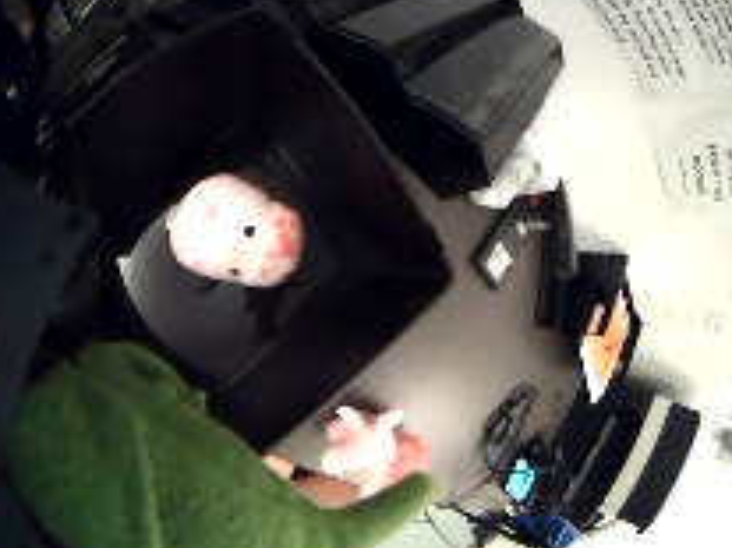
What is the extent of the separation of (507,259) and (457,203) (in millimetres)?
137

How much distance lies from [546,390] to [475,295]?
391 mm

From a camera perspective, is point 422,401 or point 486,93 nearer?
point 486,93

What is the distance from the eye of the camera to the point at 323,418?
35.9 centimetres

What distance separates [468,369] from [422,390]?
10.3 centimetres

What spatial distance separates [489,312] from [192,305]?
47.7 centimetres

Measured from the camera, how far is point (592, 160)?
37.7 cm

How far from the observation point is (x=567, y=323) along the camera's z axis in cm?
50.4

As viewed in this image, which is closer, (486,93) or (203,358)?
(486,93)

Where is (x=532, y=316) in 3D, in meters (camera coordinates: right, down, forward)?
(0.366, 0.095, 0.521)

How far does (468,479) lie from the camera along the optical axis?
492 mm

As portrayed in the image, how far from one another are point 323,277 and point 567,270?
0.51 meters

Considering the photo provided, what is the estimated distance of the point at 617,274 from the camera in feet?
1.49

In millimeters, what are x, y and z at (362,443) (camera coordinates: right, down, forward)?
(-6, 198, 279)

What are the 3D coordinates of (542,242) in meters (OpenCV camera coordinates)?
(0.397, -0.073, 0.524)

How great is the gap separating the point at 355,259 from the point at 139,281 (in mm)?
256

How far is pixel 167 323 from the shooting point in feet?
0.87

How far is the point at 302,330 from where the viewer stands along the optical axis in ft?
0.97

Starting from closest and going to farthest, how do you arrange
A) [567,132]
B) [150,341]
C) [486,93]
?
[486,93] < [150,341] < [567,132]

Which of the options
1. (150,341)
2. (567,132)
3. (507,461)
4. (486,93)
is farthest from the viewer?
(507,461)

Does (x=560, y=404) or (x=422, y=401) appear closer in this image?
(x=422, y=401)

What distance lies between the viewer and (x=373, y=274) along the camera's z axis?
0.31 meters

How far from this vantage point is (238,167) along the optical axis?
27.7 cm
